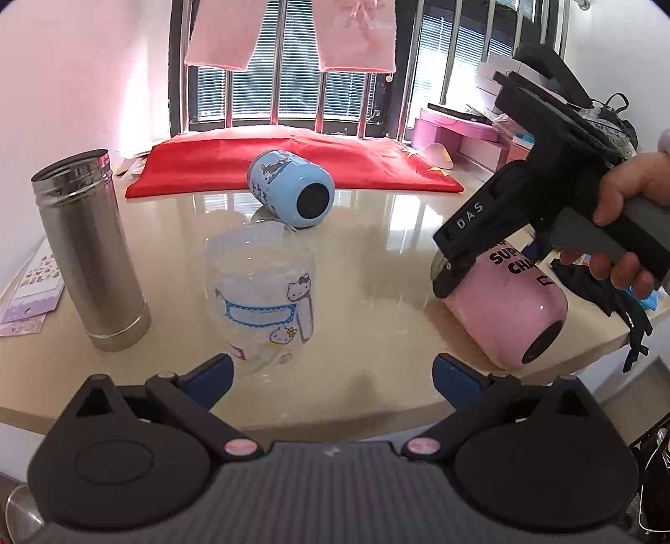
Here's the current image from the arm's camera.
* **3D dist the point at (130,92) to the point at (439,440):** 92.5 centimeters
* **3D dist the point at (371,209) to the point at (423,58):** 74.4 centimeters
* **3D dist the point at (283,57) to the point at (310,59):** 7.9 centimeters
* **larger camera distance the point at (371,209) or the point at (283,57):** The point at (283,57)
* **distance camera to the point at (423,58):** 80.5 centimeters
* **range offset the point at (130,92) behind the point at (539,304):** 39.6 centimeters
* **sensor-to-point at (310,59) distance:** 72.6 centimeters
